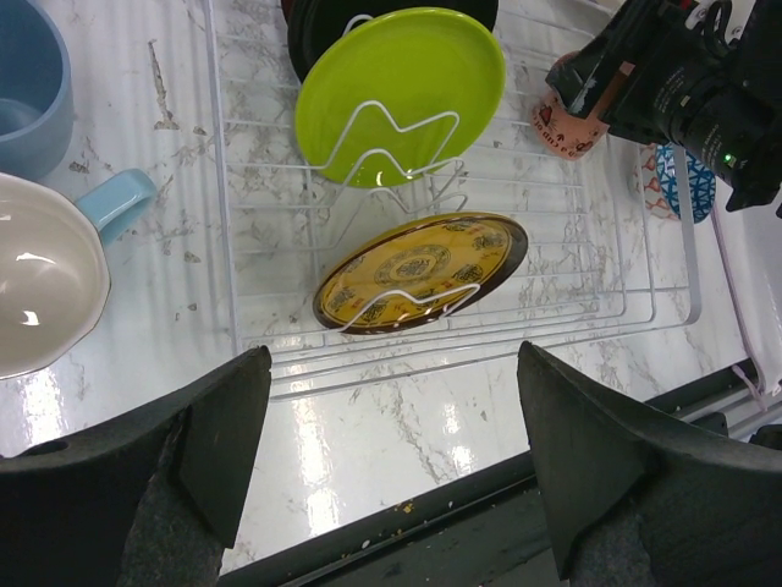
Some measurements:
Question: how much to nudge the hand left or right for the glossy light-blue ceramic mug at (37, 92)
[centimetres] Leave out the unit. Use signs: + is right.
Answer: -20.3

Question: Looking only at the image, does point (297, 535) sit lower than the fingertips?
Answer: yep

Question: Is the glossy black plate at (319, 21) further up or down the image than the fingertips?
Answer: up

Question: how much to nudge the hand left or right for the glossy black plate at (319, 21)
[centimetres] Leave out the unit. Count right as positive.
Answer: -4.7

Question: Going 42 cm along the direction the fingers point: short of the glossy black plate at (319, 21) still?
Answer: nope

